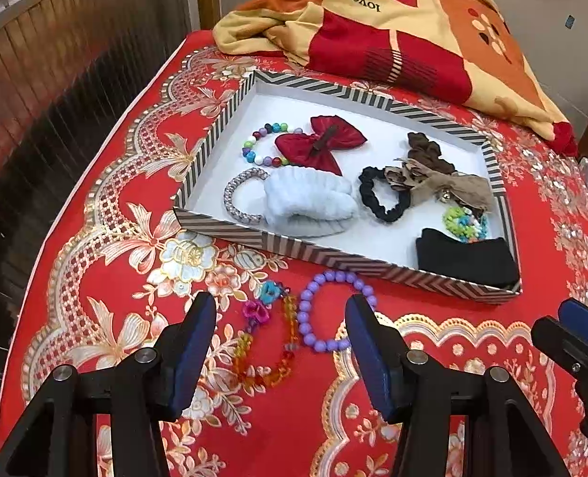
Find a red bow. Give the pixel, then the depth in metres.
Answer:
(321, 143), 0.289 metres

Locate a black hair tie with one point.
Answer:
(381, 196)

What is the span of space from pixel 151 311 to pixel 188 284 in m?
0.040

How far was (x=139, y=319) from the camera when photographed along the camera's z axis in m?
0.213

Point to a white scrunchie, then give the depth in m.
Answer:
(307,203), 0.227 m

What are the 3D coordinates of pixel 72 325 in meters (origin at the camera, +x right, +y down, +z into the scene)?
(-0.196, 0.080, 0.200)

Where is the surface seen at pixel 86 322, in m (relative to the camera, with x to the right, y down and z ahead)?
(-0.181, 0.075, 0.204)

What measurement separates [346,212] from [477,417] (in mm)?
202

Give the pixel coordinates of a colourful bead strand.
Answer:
[268, 339]

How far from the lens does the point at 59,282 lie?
0.215m

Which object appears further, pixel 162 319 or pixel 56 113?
pixel 56 113

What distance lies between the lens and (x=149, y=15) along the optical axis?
423 millimetres

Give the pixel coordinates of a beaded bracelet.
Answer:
[256, 143]

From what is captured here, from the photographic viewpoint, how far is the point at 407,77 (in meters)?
0.380

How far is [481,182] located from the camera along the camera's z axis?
281 mm

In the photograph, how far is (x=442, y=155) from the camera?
340mm

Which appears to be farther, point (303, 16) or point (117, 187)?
point (303, 16)

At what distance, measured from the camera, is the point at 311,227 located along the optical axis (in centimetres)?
24.8

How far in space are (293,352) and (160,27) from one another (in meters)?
0.682

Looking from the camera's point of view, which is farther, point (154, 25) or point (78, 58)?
point (154, 25)

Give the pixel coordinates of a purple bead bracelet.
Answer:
(330, 310)

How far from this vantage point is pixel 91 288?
0.219 metres

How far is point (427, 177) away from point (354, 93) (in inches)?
5.73
